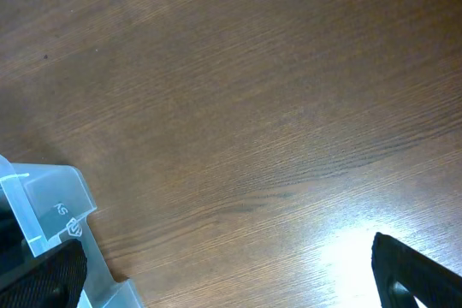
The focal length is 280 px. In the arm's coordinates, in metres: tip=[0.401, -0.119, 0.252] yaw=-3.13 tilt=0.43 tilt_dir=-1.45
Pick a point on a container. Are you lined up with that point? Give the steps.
Container: at (43, 191)
Where the gripper would land: (227, 179)
Offset right in the picture ≈ -0.179 m
Offset up in the picture ≈ -0.005 m
Picture right, in the arm's axes = (cos(yaw), sin(yaw)) = (cos(-3.13), sin(-3.13)) = (-1.000, -0.012)
Picture up, in the arm's axes = (-sin(yaw), cos(yaw)) = (0.012, -1.000)
Move = offset right * picture right + offset up * picture up = -0.179 * (-1.000, -0.012) + (-0.005) * (0.012, -1.000) = (0.179, 0.007) m
Target = tip + move = (0.401, -0.119) + (0.179, 0.007) = (0.580, -0.112) m
Length of the move = sqrt(0.179^2 + 0.007^2) = 0.179 m
Lined up (within 0.02 m)? 0.179 >= 0.02, so no
